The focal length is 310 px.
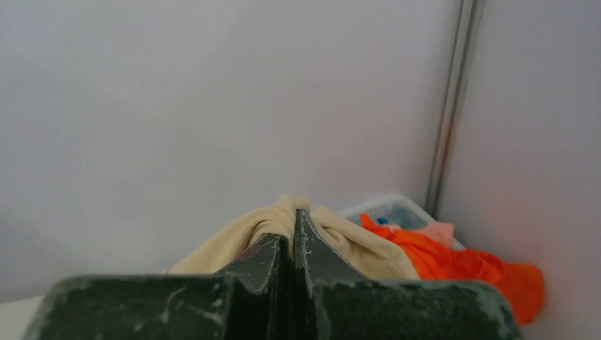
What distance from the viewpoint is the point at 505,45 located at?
0.505 meters

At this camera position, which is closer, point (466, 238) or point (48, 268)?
point (466, 238)

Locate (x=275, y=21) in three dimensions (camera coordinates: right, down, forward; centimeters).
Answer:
(-4.4, -25.7, 53.6)

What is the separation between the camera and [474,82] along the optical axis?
0.591m

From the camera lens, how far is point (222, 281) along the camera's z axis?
0.034m

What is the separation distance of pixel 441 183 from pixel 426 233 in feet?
0.532

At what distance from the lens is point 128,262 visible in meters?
0.777

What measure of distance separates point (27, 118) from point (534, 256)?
910mm

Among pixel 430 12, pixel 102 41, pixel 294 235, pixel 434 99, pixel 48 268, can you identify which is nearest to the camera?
pixel 294 235

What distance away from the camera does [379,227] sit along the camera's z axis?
0.603 meters

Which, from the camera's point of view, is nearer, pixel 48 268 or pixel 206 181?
pixel 206 181

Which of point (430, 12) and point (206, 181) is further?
point (206, 181)

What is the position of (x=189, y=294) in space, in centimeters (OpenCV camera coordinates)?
(-1.2, 1.3, 3.3)

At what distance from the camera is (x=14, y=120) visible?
0.559 metres

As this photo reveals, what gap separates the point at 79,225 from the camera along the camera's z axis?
69.9cm

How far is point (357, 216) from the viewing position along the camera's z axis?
74.1cm

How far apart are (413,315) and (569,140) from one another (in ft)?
1.722

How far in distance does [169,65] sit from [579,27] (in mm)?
604

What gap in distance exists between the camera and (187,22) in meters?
0.517

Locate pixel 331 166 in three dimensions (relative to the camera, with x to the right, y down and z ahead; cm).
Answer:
(7.0, -0.7, 70.7)

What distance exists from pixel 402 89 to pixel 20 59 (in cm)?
68.2

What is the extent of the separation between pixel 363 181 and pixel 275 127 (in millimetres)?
252

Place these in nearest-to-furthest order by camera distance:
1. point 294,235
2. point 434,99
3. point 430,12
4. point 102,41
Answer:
point 294,235
point 102,41
point 430,12
point 434,99
